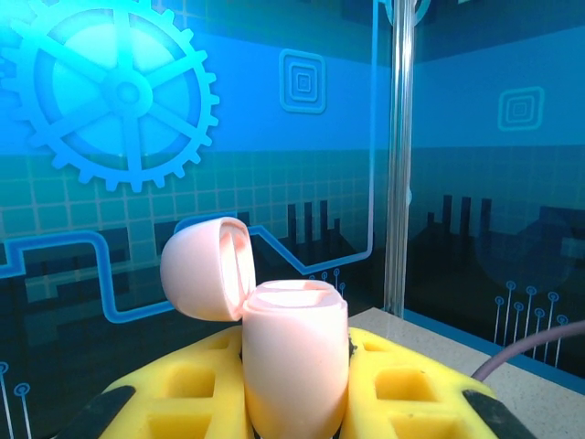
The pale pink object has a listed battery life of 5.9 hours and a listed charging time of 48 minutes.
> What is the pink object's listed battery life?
The pink object's listed battery life is 5.9 hours.
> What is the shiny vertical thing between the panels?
A metal post
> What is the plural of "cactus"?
Cacti or cactuses
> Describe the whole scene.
A yellow gripper holds a pale pink object with an open, rounded lid above a speckled light surface. Behind it are blue panels printed with a large gear, lines and dark factory-like shapes. A shiny metal post stands where the panels meet, and a cable is visible at the right.
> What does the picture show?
A yellow robot gripper holds a small pale pink case-like object with its lid open, in front of blue industrial-themed panels.
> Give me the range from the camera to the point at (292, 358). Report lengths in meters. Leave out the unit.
0.063
